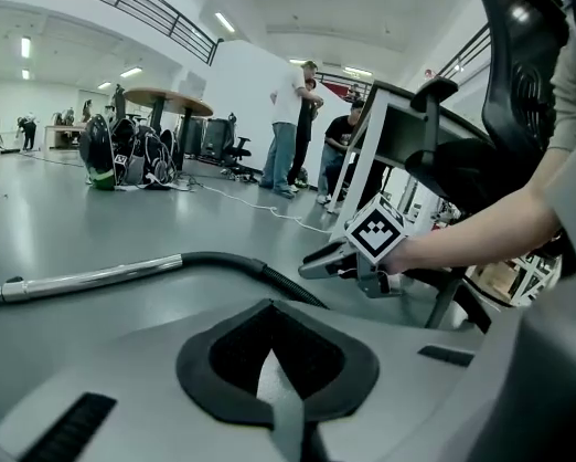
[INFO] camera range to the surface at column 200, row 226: 0.63m
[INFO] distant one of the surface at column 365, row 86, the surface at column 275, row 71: The surface at column 365, row 86
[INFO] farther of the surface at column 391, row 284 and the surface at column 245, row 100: The surface at column 245, row 100
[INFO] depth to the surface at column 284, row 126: 1.64m
